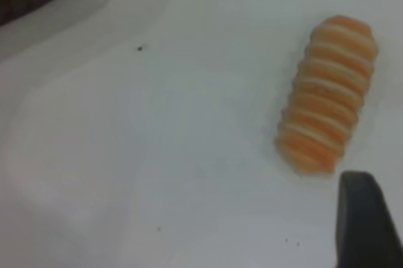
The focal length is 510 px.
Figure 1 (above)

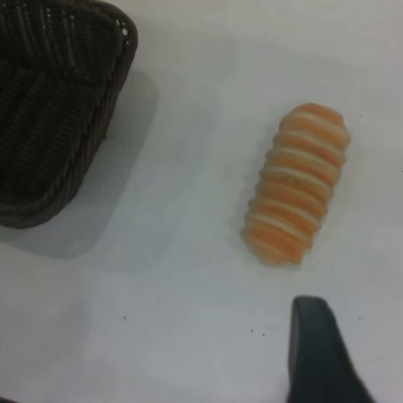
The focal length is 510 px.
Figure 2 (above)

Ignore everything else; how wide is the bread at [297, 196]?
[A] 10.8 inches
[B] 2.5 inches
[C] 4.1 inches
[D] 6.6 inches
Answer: B
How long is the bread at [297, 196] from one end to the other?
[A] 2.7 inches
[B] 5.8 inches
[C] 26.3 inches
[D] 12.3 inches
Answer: B
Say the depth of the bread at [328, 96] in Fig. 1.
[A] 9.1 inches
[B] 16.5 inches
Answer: B
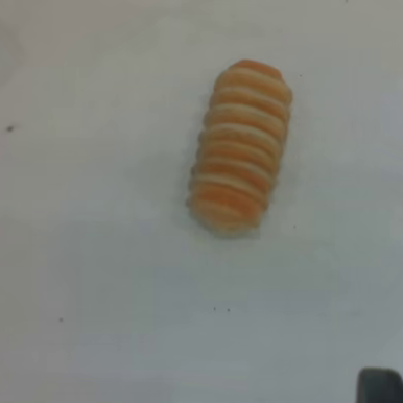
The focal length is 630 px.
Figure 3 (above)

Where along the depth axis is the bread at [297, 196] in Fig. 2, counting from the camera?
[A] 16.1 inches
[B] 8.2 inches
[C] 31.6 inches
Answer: A
